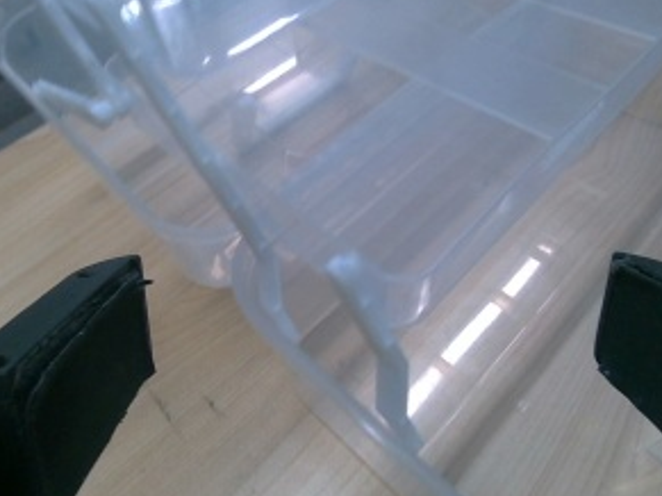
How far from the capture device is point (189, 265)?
30.4cm

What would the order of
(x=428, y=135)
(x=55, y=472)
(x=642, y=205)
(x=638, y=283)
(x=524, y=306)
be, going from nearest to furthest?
(x=55, y=472)
(x=638, y=283)
(x=524, y=306)
(x=642, y=205)
(x=428, y=135)

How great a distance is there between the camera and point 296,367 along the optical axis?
27.0 cm

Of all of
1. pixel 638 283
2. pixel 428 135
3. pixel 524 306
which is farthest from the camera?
pixel 428 135

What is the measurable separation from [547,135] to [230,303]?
0.820ft

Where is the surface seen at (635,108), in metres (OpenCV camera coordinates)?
(0.222, -0.102, 0.362)

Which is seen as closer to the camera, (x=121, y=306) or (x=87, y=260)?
(x=121, y=306)

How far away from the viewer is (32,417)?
60 mm

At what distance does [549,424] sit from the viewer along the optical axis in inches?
9.51

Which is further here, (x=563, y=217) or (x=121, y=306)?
(x=563, y=217)

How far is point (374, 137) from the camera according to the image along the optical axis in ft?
1.211

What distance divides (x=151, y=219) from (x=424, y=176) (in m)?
0.187

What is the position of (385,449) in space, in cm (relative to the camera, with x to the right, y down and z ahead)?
(2.6, 9.8, 24.1)

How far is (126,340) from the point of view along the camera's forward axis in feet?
0.271

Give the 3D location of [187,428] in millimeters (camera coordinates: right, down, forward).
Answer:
(-75, 94, 254)

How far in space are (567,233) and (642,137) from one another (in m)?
0.106

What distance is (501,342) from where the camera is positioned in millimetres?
268

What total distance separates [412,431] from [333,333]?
0.068 m

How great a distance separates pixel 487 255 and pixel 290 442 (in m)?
0.158

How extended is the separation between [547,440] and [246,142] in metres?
0.279

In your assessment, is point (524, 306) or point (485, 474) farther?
point (524, 306)

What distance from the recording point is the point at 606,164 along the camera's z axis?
0.334m

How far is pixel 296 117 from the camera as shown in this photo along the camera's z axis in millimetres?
388
